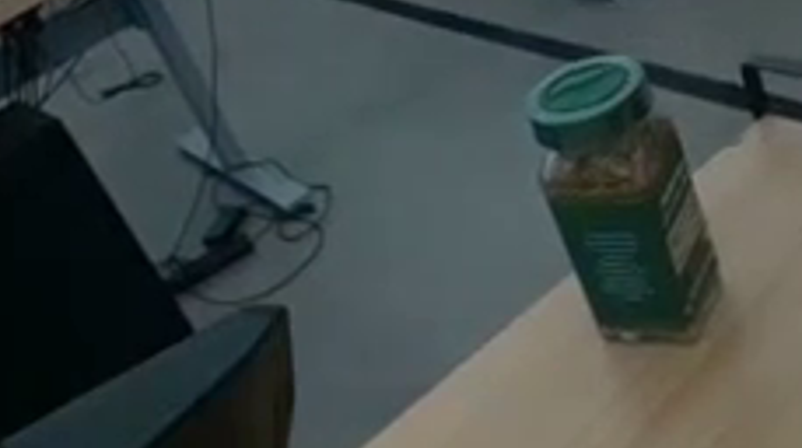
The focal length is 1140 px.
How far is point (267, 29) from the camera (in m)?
3.71
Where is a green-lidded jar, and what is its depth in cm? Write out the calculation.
Location: (614, 166)
Endpoints: (578, 65), (668, 337)
Size in pixels = √((668 - 578)² + (337 - 65)²) = 287 px
Physical size ≈ 11.0 cm
Depth = focal length · physical size / size in pixels = 1140 · 11.0 / 287 = 43.7 cm
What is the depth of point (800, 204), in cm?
48.5
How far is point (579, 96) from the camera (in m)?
0.41
